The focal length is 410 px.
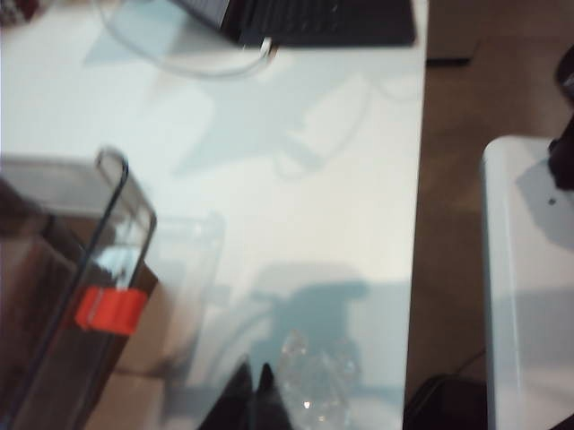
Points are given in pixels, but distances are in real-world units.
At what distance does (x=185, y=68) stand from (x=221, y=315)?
34.7 cm

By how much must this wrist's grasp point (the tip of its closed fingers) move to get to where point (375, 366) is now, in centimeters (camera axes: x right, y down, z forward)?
(6.8, 7.3, 20.4)

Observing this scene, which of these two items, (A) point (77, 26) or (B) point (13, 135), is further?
(A) point (77, 26)

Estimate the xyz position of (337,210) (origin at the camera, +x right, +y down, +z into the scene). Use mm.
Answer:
(40, -5, 381)

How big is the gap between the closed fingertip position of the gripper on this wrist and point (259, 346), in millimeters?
229

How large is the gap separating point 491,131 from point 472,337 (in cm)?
75.9

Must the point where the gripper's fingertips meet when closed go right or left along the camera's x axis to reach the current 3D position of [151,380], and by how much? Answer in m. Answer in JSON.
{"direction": "left", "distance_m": 0.098}

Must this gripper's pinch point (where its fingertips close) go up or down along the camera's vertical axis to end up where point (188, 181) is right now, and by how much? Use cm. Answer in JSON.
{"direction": "up", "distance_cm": 7.4}

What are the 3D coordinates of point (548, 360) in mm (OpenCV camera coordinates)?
(205, 117, 329)

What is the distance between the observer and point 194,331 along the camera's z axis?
32.5cm

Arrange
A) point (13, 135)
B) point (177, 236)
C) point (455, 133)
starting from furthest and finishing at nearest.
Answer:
point (455, 133) > point (13, 135) > point (177, 236)

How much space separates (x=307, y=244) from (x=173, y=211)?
0.136 meters

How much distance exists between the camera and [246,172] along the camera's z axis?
418 mm

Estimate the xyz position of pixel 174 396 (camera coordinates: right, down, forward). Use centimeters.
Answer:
(-8.8, 13.2, 29.9)

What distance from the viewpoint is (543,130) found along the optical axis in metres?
1.414

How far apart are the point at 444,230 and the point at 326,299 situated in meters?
1.010

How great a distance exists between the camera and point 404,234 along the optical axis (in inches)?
14.20

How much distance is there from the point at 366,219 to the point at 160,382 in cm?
21.7

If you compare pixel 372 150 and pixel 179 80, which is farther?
pixel 179 80

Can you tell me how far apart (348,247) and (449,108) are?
1351 mm

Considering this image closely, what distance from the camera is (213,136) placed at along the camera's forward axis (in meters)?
0.453

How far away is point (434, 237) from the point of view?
48.59 inches

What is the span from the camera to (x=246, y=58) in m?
0.531

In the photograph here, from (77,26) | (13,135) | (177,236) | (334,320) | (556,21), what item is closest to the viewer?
(334,320)

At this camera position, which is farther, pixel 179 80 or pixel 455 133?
pixel 455 133

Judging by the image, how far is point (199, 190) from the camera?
409mm

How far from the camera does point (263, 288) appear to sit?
34.2 centimetres
